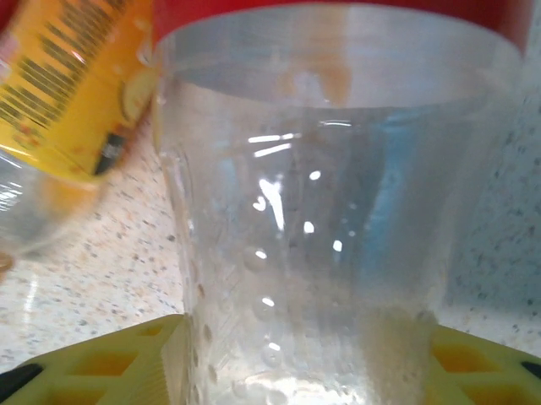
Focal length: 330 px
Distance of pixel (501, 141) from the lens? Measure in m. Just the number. 0.140
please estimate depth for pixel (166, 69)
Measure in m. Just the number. 0.177
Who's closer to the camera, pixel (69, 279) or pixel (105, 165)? pixel (105, 165)
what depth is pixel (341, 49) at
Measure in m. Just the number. 0.157
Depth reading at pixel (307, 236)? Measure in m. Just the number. 0.146
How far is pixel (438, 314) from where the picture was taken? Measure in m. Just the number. 0.141
